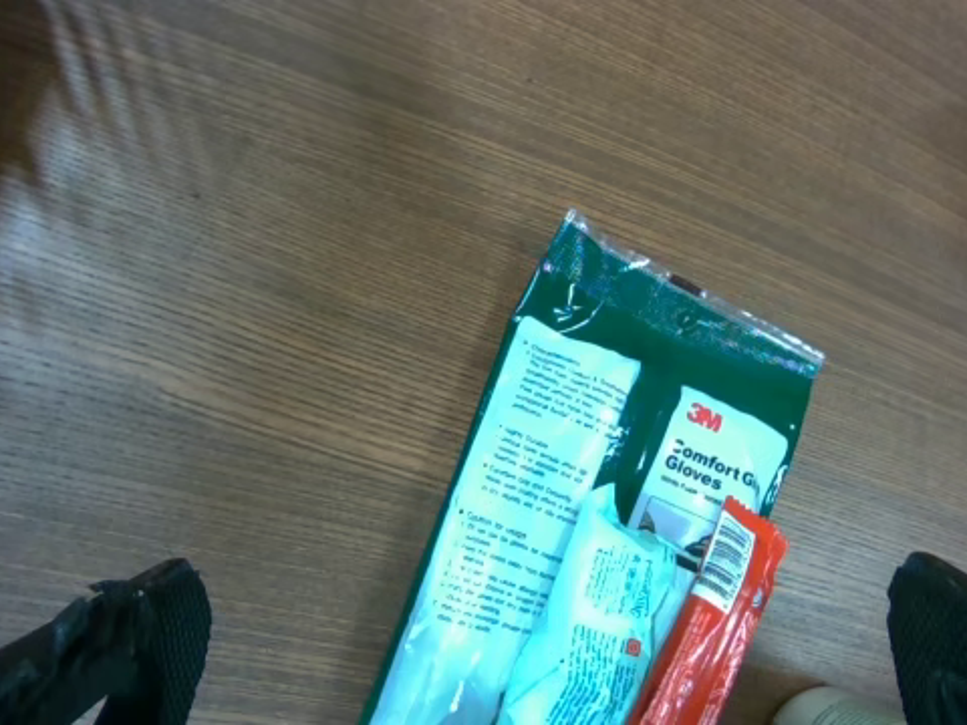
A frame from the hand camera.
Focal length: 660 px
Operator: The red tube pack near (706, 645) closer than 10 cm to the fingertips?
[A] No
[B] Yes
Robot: [A]
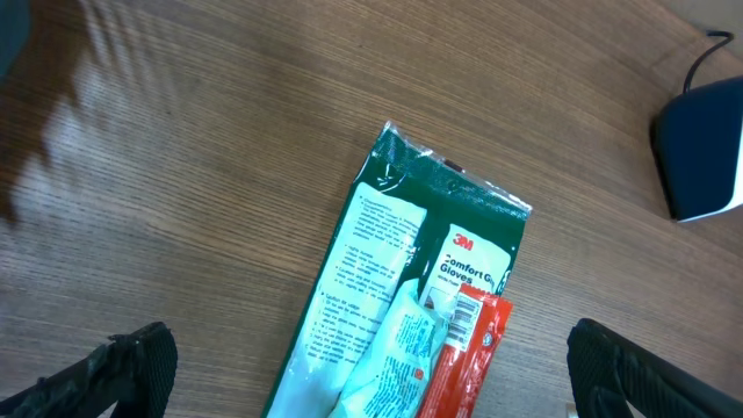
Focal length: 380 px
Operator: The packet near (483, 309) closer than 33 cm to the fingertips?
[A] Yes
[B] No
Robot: [A]
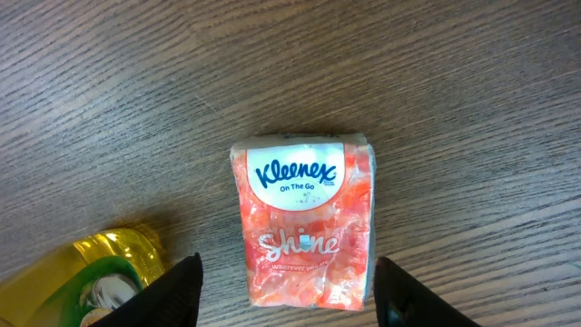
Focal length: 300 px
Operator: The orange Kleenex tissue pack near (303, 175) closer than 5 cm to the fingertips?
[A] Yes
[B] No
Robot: [A]
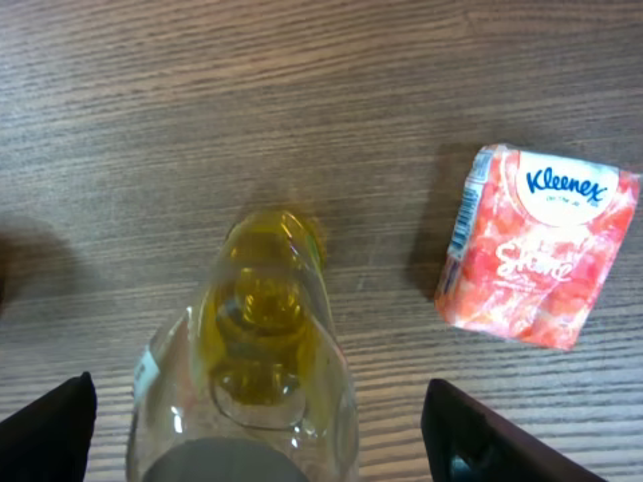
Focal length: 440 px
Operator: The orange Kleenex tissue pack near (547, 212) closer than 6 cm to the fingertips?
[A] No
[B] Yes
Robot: [A]
